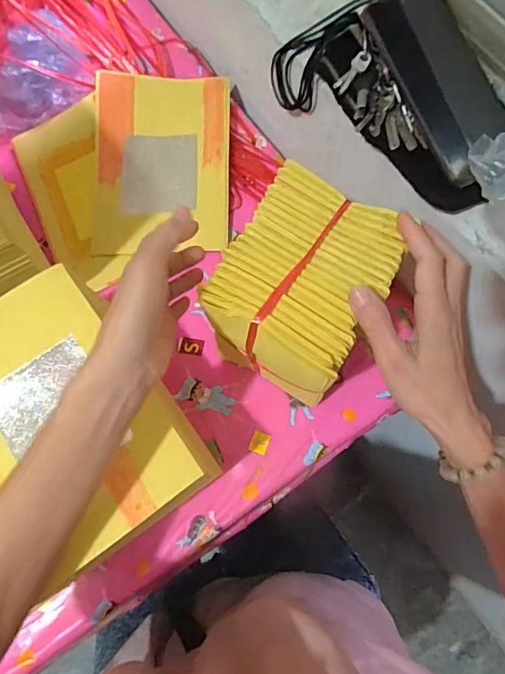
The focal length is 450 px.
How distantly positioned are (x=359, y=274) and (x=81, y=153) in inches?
15.66

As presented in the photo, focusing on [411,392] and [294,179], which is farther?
[294,179]

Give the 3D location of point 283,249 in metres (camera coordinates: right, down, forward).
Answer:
(0.024, -0.067, 0.346)

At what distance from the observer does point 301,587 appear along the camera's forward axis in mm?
487

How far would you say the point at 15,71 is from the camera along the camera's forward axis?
0.523 m

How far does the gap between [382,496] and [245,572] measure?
26.11 inches

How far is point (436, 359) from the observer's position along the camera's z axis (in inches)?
12.33

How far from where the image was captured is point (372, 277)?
1.102ft

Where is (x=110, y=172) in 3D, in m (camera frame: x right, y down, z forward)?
(-0.171, -0.197, 0.544)

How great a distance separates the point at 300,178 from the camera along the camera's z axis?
1.185 feet

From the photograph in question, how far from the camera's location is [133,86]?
557 millimetres

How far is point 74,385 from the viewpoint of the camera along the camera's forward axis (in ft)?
0.922

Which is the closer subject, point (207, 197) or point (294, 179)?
point (294, 179)

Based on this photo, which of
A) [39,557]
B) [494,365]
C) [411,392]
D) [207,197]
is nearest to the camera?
[39,557]

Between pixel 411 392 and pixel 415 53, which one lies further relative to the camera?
pixel 415 53

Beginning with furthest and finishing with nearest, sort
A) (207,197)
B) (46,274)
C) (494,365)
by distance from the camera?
(207,197) > (494,365) > (46,274)

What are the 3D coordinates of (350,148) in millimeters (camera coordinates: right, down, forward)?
(100, -192, 463)

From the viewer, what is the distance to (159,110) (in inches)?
21.90

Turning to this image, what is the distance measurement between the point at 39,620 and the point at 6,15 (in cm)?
66.3

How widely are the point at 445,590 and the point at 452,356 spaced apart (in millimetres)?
1007

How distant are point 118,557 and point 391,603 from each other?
0.896m

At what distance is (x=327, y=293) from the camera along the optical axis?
333 mm

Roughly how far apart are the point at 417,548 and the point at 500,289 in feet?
3.055
